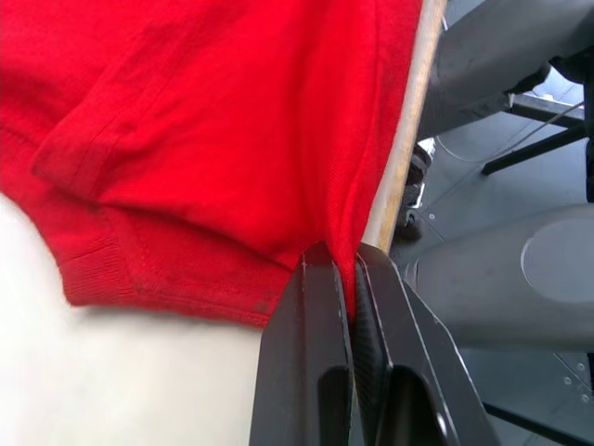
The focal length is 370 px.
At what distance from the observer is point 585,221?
0.218m

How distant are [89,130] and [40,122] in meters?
0.030

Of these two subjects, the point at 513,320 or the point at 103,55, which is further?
the point at 513,320

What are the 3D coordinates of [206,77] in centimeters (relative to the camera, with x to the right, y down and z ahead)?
(-2.9, -4.7, 11.8)

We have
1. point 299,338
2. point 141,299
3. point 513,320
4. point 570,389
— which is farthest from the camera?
point 570,389

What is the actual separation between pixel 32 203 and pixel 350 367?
0.113 metres

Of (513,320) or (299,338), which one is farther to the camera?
(513,320)

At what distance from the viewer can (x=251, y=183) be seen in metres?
0.109

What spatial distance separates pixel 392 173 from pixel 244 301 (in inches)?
2.29

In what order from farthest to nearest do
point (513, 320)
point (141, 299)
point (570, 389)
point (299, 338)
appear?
point (570, 389) → point (513, 320) → point (141, 299) → point (299, 338)

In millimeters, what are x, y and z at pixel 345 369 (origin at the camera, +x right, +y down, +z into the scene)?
(8, 23, 58)

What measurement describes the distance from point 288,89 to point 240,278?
0.195 feet

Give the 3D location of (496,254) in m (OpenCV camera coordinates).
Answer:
(0.138, 0.022, 0.252)

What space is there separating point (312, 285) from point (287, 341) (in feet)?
0.039

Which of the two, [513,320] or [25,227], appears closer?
[25,227]

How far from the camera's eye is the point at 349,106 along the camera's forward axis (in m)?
0.083

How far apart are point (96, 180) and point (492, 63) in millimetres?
307

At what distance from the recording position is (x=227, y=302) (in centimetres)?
10.0

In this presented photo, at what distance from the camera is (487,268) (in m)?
0.253

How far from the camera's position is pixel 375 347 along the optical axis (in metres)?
0.063

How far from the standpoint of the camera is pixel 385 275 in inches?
2.85

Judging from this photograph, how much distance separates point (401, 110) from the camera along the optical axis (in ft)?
0.341

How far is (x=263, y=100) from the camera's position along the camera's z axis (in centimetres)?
11.6
